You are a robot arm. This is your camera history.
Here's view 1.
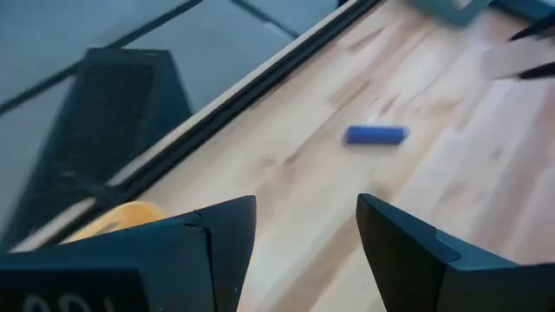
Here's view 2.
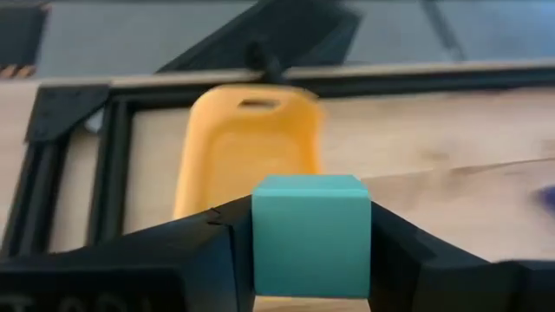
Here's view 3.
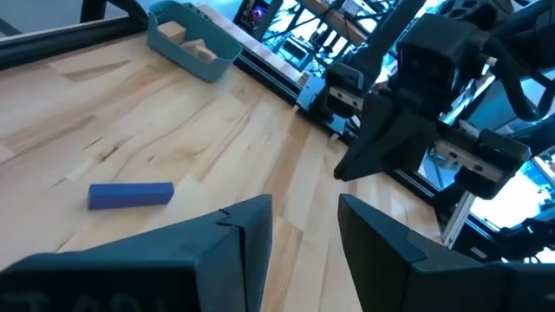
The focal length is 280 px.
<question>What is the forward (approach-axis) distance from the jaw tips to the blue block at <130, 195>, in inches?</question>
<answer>5.9 inches</answer>
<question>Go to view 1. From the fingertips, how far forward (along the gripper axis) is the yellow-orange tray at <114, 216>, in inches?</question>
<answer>5.2 inches</answer>
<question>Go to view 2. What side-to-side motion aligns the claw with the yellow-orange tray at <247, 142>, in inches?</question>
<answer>Left: 1.6 inches</answer>
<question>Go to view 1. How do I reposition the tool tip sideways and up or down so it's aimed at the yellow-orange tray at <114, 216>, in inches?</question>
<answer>Left: 6.6 inches, down: 3.3 inches</answer>
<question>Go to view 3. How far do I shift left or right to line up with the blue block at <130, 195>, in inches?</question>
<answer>Left: 6.2 inches</answer>
